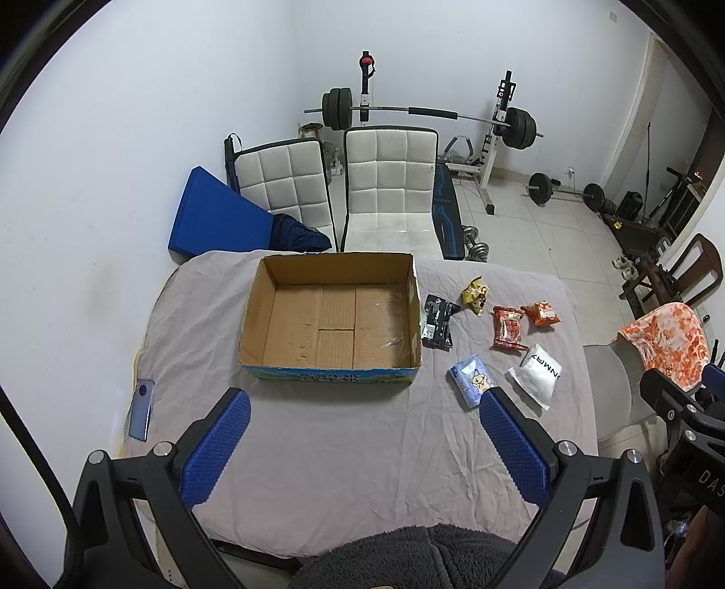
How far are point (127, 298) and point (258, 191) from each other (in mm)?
711

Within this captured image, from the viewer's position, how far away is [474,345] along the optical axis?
0.586 meters

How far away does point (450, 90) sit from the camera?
5.131 feet

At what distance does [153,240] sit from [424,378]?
2.590 feet

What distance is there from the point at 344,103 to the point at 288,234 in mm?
1069

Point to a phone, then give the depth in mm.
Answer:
(142,410), 488 mm

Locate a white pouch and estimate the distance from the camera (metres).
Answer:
(537, 376), 0.490 metres

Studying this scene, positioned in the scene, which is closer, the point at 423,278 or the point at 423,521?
the point at 423,521

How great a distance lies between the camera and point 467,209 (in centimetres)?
192.5

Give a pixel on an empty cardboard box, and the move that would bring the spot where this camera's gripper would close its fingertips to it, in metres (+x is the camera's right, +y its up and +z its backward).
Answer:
(254, 317), offset (-0.223, 0.013, -0.420)

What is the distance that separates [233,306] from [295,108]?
1.660 meters

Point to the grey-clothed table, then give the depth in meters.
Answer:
[340, 453], 0.473 meters

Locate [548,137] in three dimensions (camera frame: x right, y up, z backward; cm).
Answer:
(163.7, 148.7, -170.1)

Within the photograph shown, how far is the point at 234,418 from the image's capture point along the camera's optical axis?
3.89 inches

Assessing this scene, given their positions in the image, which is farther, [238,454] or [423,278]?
[423,278]

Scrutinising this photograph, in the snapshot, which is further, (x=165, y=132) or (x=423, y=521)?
(x=165, y=132)

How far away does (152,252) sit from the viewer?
60.9 cm

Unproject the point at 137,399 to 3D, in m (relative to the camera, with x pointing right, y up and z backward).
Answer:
(-0.562, -0.231, -0.504)

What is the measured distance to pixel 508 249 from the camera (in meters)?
1.713

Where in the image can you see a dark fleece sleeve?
(408, 557)

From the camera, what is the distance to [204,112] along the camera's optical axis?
2.258ft

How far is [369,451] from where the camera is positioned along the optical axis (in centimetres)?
47.5
